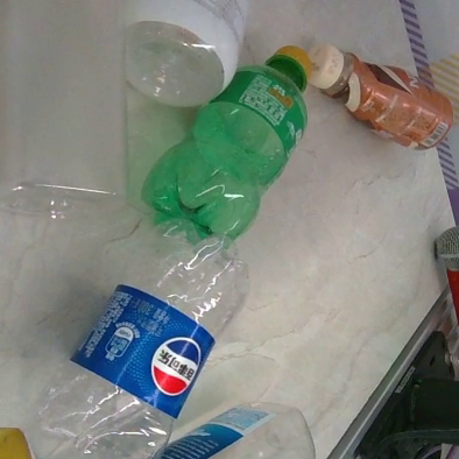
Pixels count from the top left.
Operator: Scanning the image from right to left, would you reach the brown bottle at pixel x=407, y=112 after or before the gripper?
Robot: before
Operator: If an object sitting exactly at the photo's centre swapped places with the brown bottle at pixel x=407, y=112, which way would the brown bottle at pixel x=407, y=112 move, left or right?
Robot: left
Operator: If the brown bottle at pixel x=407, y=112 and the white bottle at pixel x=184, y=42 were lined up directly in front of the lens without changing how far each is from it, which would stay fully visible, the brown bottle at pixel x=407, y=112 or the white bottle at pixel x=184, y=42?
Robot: the white bottle
